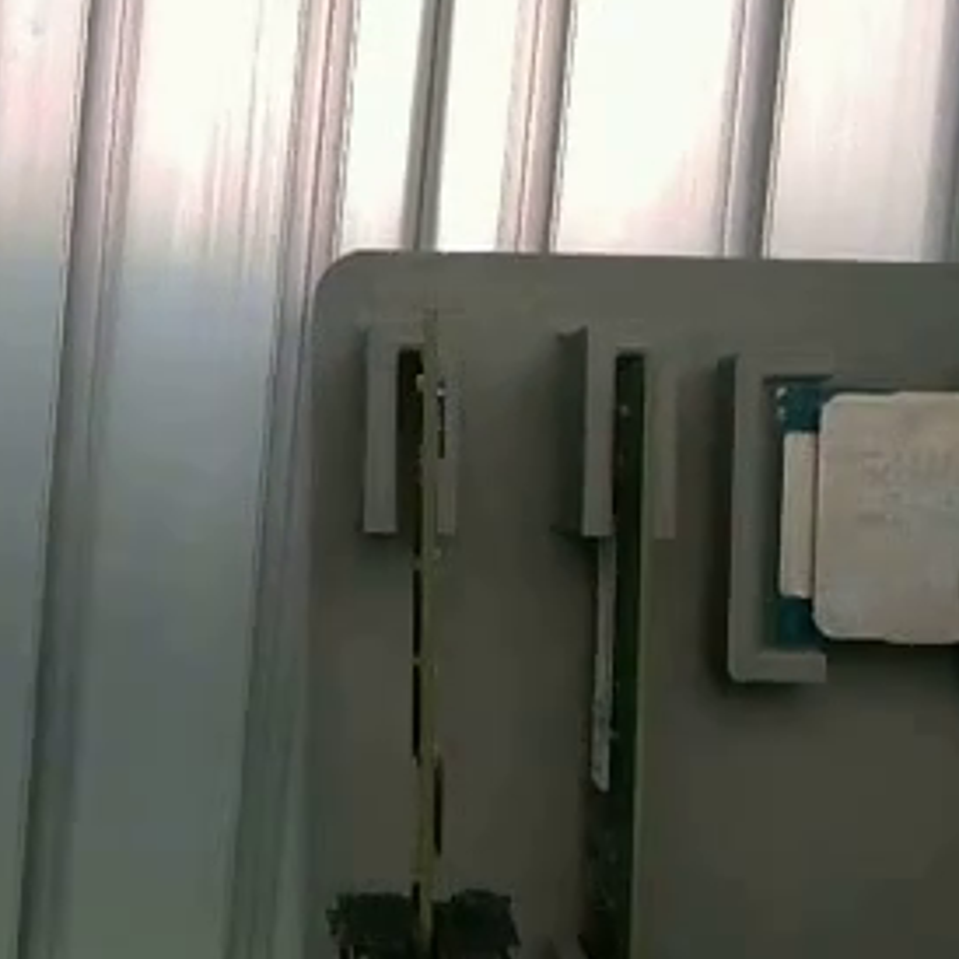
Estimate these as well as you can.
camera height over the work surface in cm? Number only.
26
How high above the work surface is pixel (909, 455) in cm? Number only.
2
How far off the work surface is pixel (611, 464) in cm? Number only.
3
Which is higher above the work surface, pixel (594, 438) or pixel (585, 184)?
pixel (594, 438)
